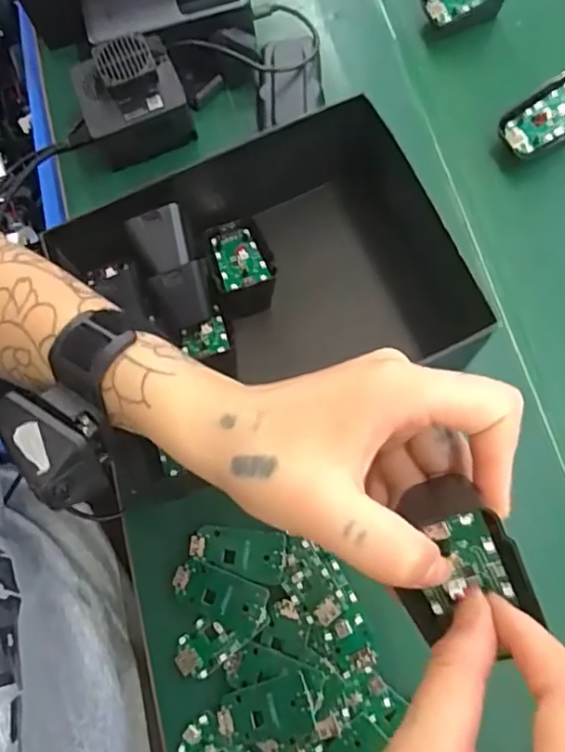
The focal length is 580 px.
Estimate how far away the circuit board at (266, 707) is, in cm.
35.4
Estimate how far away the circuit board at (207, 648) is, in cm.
37.6
